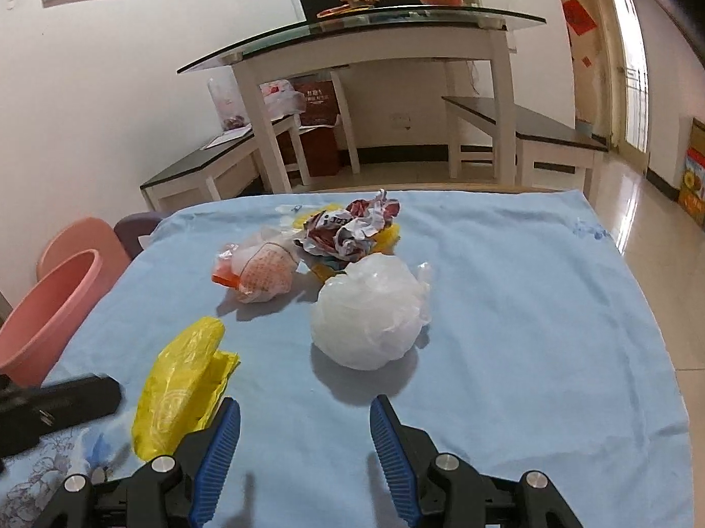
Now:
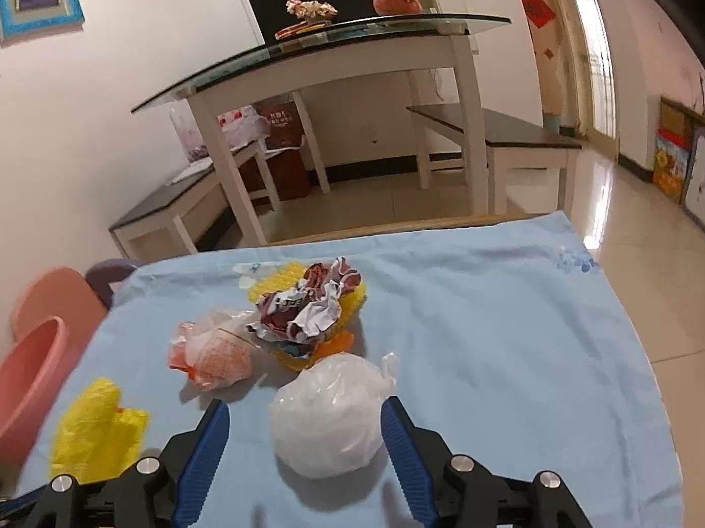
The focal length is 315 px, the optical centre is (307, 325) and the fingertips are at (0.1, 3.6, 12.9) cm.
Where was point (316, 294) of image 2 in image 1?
[360, 215]
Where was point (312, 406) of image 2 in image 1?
[357, 291]
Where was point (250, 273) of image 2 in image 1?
[291, 213]
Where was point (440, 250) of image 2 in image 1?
[468, 206]
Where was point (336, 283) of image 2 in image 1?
[378, 207]
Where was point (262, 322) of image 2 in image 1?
[309, 236]
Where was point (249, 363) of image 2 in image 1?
[290, 279]
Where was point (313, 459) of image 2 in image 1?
[352, 343]
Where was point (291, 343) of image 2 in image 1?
[333, 258]
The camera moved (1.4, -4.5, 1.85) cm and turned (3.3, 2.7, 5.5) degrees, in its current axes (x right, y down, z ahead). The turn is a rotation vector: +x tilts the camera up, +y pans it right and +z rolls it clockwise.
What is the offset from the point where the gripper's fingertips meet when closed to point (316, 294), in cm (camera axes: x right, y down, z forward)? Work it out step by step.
Same point in image 1: (360, 215)
Lens distortion: too large to triangulate
Depth: about 17.9 cm
Right of the camera = (x - centre x) * depth / focal length = (316 - 307) * 17.9 / 315 = 0.5 cm
Down from the camera = (y - centre y) * depth / focal length = (294 - 325) * 17.9 / 315 = -1.8 cm
Offset = (right, down, depth) - fingertips = (0.5, -1.8, 17.9) - (0.1, 3.6, 12.9) = (0.4, -5.4, 5.0) cm
Between the fingers? no
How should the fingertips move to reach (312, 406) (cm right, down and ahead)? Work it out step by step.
Same point in image 1: (357, 291)
Lens distortion: small
With the camera's turn undone = (357, 291) rotated by (-3.3, -2.7, -5.5) degrees = (339, 306)
Disparity in y = 306 - 406 = -100 px
Pixels from centre = 306 - 325 = -19 px
Depth = (focal length * move down - pixels from centre * move ahead) / disparity = (315 * (-4.5) - (-19) * 1.85) / (-100) = (-1417.5 - (-35.15)) / (-100) = -1382.35 / (-100) = 13.8 cm
Right of the camera: about 0.2 cm
Down from the camera: about 3.7 cm
Offset = (right, down, depth) - fingertips = (0.2, 3.7, 13.8) - (0.1, 3.6, 12.9) = (0.1, 0.1, 0.9) cm
Between the fingers? maybe
